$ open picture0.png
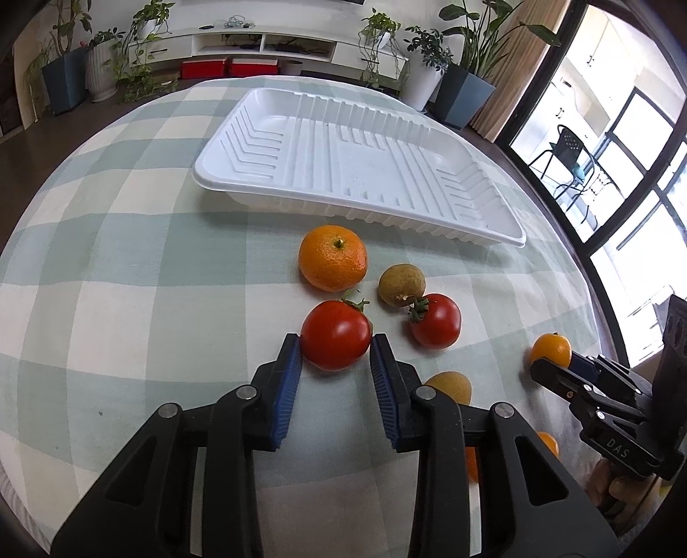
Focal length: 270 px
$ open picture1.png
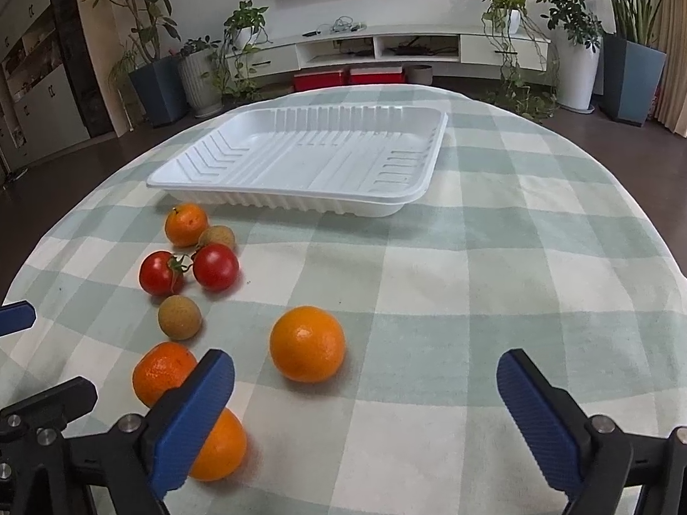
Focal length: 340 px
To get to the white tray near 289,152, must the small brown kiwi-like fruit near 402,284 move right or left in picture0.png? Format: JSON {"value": "left"}
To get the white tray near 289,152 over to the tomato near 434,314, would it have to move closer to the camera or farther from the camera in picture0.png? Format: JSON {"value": "closer"}
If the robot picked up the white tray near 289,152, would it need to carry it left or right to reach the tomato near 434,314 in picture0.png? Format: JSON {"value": "right"}
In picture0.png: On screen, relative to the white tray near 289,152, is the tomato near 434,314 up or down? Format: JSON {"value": "down"}
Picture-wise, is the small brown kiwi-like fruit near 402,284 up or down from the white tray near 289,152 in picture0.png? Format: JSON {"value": "down"}
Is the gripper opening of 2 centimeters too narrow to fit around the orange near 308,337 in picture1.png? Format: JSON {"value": true}
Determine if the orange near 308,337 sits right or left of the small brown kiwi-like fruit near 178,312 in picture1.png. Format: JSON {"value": "right"}
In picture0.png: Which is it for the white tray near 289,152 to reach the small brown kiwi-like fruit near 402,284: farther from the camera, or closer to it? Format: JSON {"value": "closer"}
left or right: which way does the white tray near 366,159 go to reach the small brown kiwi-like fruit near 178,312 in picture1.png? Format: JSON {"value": "left"}
